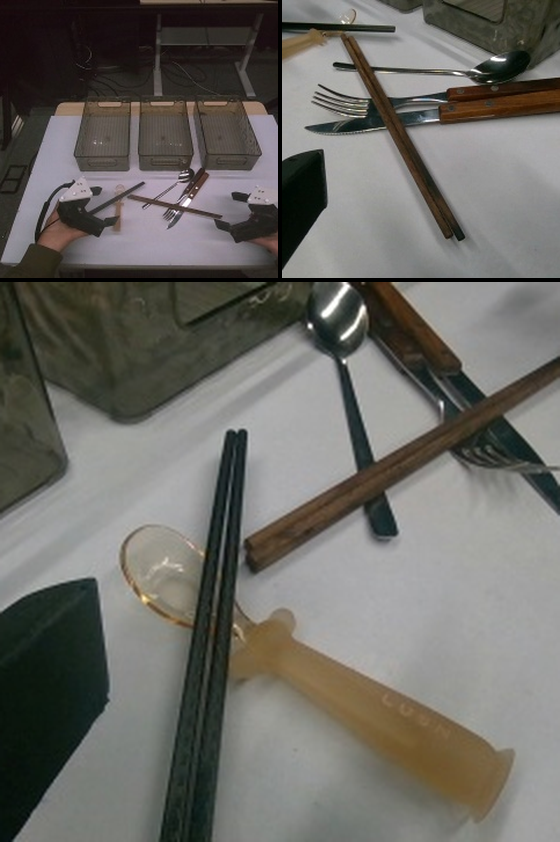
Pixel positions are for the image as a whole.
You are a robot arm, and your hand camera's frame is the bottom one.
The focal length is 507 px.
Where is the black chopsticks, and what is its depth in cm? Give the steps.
Position in the image: (208, 633)
Opposite edges: (191, 633), (230, 639)
Size in the image = √((230 - 191)² + (639 - 633)²) = 39 px
Physical size ≈ 1.2 cm
Distance from the camera = focal length × physical size / size in the image = 507 × 1.2 / 39 = 15.6 cm
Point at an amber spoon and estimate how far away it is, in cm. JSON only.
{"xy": [321, 686], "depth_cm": 14.2}
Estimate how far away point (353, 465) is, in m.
0.22
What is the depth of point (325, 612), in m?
0.17
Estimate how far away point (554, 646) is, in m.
0.17
